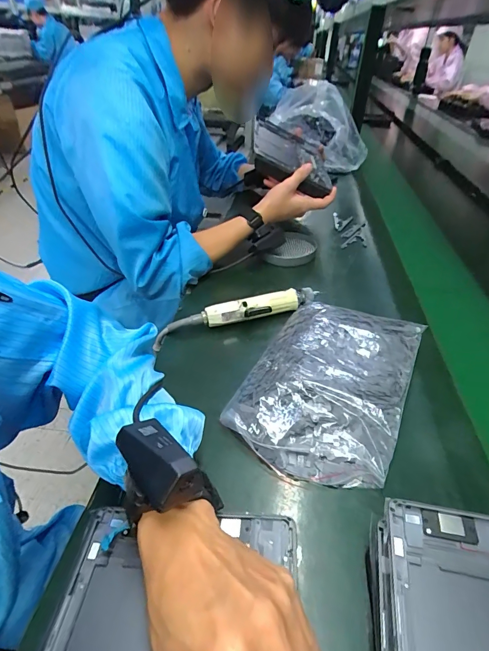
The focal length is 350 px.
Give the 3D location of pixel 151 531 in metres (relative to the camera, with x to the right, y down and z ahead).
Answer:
(-0.064, 0.143, 0.240)

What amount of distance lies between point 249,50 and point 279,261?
36.3 centimetres

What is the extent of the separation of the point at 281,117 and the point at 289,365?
3.123 feet

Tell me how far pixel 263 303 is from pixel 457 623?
0.407 metres

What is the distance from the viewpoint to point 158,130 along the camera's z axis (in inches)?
22.91

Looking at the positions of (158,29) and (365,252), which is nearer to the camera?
(158,29)

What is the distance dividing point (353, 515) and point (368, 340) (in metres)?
0.223

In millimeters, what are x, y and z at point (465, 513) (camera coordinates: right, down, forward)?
(168, 143, 254)

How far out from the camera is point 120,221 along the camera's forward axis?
0.573 metres

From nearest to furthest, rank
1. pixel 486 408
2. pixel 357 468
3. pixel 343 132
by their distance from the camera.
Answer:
pixel 357 468, pixel 486 408, pixel 343 132

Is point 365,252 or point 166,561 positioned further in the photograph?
point 365,252

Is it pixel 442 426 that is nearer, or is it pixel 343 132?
pixel 442 426

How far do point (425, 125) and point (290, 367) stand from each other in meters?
2.508

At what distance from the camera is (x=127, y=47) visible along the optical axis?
57.4 cm

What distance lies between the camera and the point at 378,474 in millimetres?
335

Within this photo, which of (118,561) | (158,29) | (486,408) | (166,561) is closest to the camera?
(166,561)

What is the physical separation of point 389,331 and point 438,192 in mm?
930

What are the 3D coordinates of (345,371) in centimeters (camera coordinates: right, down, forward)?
(12.3, 5.8, 42.3)

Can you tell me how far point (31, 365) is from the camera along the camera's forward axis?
0.958 ft

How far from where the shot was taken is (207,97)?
1433 millimetres

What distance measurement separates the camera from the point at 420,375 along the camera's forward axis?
1.420 feet

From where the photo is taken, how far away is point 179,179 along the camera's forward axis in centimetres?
71.2

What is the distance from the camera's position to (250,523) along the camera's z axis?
287 millimetres
